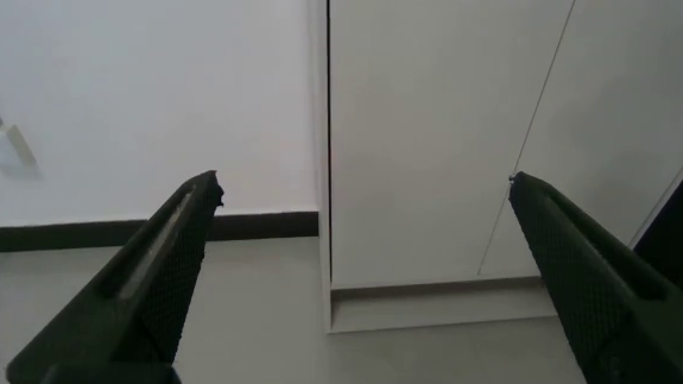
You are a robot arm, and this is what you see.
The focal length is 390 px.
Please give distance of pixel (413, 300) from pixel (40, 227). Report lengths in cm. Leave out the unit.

68.8

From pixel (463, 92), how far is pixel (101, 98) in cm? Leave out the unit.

53.0

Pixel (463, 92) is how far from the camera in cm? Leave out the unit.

38.6

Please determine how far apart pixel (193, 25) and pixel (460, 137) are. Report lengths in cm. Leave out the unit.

40.1

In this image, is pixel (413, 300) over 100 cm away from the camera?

No.

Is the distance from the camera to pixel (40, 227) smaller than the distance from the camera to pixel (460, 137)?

No.

